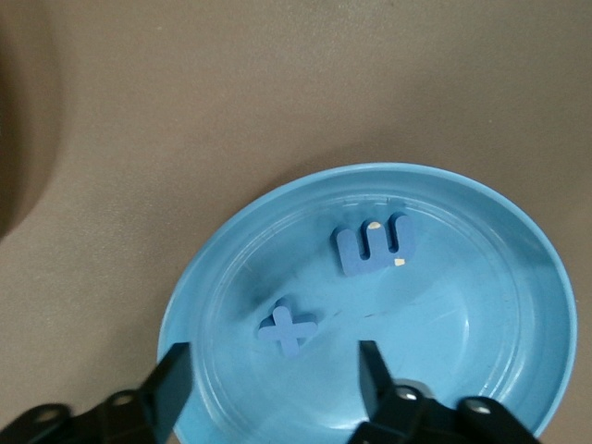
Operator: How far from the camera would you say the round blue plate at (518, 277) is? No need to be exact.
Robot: 18 cm.
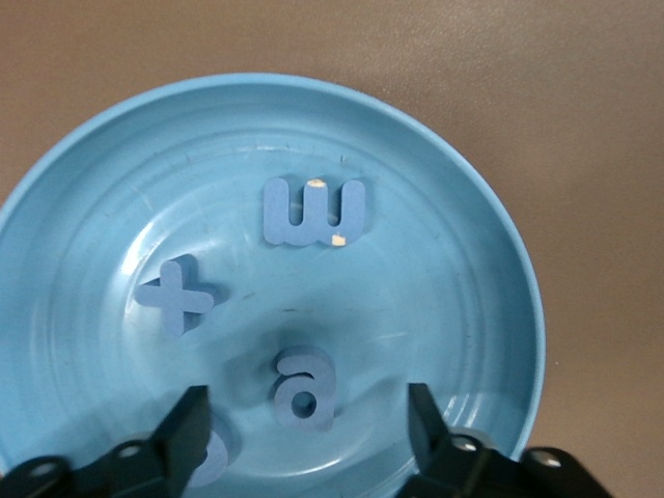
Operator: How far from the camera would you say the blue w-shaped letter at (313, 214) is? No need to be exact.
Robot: 14 cm.
